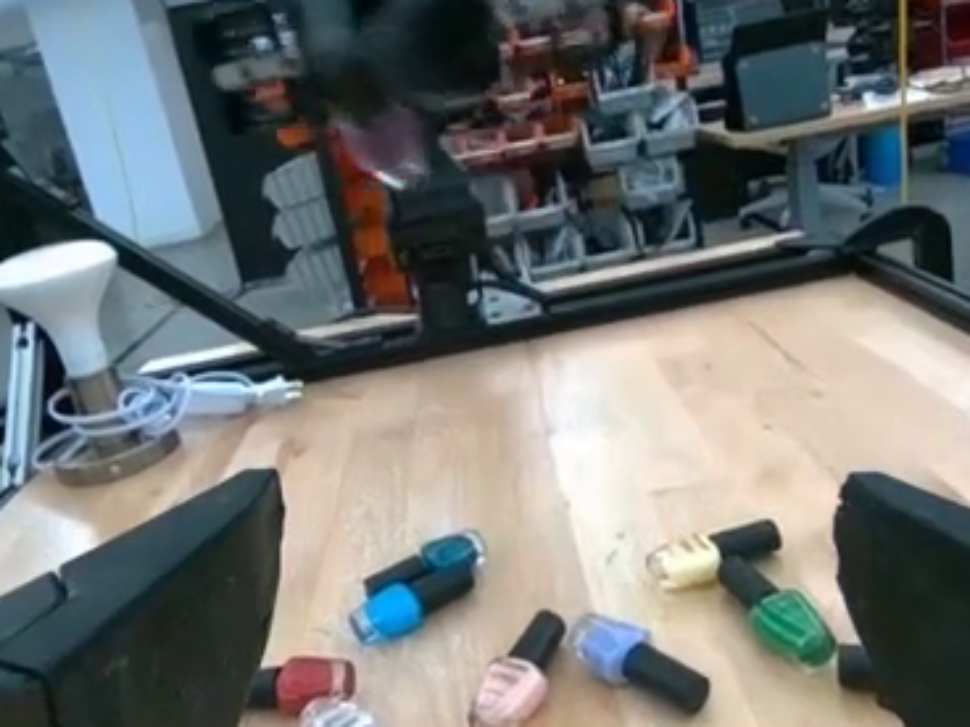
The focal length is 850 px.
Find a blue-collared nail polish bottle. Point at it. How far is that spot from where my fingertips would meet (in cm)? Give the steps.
Where the fingertips would meet: pixel (553, 499), depth ~ 10.9 cm
Blue-collared nail polish bottle: pixel (388, 617), depth ~ 39.3 cm
Forward = object depth - fingertip depth = 39.3 - 10.9 = 28.4 cm
Right of the fingertips ~ -4.9 cm
Down from the fingertips ~ 10.3 cm
Distance = sqrt(forward**2 + right**2 + down**2) = sqrt(28.4**2 + (-4.9)**2 + 10.3**2) = 30.6 cm
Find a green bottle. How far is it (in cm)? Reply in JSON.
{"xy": [786, 622], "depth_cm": 33.5}
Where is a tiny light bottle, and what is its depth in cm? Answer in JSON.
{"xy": [510, 696], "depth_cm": 32.9}
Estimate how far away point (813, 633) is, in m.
0.328
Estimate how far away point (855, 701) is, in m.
0.308
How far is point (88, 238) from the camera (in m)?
0.726
